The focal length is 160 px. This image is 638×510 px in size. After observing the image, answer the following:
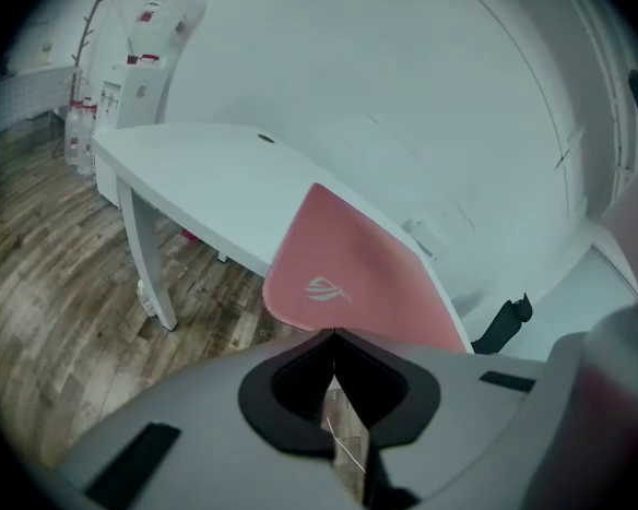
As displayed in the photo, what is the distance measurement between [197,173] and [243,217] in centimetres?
10.8

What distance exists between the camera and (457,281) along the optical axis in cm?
115.1

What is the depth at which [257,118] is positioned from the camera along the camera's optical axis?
612 millimetres

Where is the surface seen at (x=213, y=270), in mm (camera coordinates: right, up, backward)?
(-615, -92, -875)

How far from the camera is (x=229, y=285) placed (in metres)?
0.879

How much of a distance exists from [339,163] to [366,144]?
0.517 ft

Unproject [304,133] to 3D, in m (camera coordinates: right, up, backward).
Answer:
(-0.074, 0.559, -0.651)

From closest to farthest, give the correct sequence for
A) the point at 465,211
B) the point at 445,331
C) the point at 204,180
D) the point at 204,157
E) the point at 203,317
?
the point at 204,180 < the point at 204,157 < the point at 445,331 < the point at 203,317 < the point at 465,211

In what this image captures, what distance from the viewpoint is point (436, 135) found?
0.574 m

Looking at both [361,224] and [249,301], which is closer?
[361,224]

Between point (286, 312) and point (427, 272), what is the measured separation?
21.56 inches

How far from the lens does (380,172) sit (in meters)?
0.728

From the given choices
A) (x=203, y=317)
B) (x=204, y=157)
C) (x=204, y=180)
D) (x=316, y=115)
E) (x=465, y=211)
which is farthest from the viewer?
(x=465, y=211)

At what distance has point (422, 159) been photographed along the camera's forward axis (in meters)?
0.661

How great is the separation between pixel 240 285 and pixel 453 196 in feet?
4.437

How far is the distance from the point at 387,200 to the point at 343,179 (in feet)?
0.863

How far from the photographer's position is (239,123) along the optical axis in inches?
24.70

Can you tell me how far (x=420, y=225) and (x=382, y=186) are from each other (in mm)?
319

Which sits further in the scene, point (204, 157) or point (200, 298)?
point (200, 298)

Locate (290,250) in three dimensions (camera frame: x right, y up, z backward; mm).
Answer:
(-33, 5, -187)

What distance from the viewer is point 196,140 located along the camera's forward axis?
0.790ft

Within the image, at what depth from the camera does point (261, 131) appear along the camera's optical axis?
0.543 m

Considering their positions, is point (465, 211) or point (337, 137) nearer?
point (337, 137)
